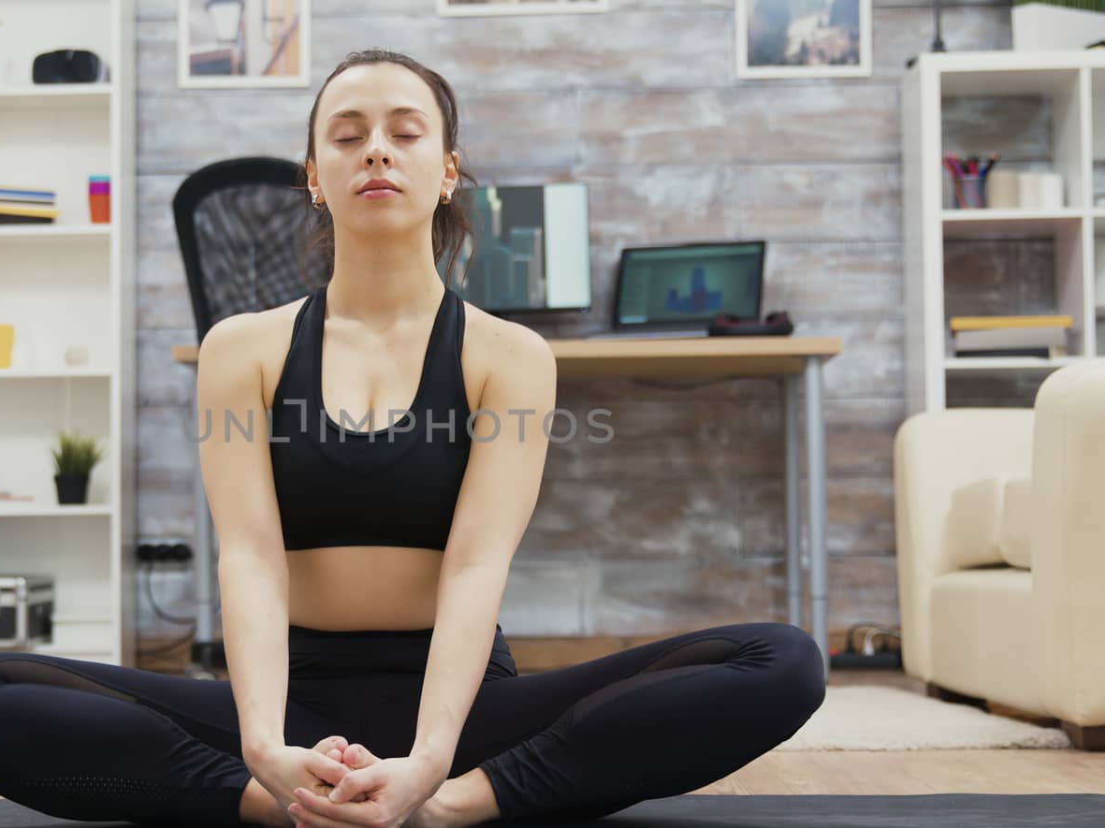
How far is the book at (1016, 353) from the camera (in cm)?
376.8
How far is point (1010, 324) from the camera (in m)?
3.756
